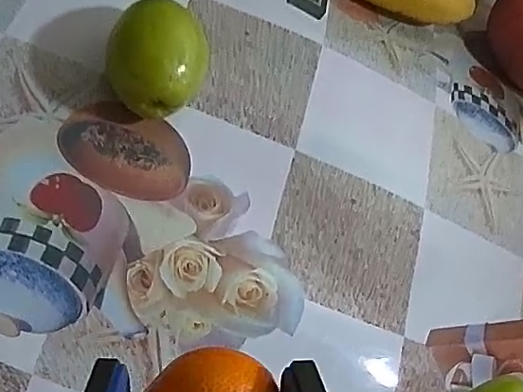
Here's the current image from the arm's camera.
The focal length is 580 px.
Q1. If you crop this photo a little at a time from the bottom edge, which of the green fruit seen at (158, 48) or the mug seen at (43, 240) gets cut off first?
A1. The mug.

Q2. Seen from the camera, which direction should I sweep my arm to get from the mug seen at (43, 240) over to the green fruit seen at (158, 48): left or right?
A2. Right.

Q3. Would moving the green fruit seen at (158, 48) a bit to the left, as the camera sees it, bring it sideways closer to the mug seen at (43, 240)?
A3. Yes.

